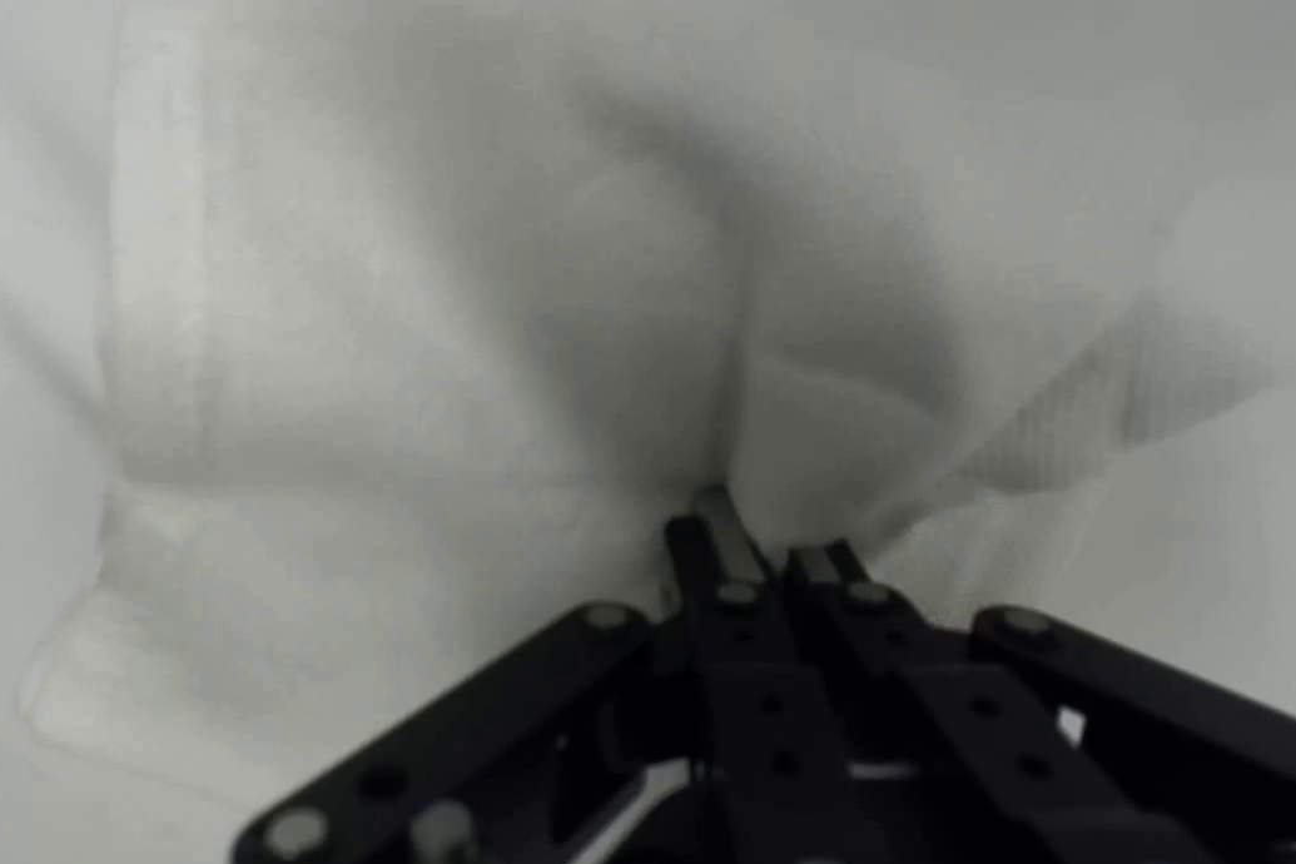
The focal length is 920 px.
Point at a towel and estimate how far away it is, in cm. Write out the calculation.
Location: (570, 258)
Edges: (110, 401), (1244, 401)
Size in pixels = 1244 − 110 = 1134 px
Real size ≈ 20.5 cm
Distance = focal length × real size ÷ size in pixels = 920 × 20.5 ÷ 1134 = 16.6 cm
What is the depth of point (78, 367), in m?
0.185
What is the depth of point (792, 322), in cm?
15.0
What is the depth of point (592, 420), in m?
0.165
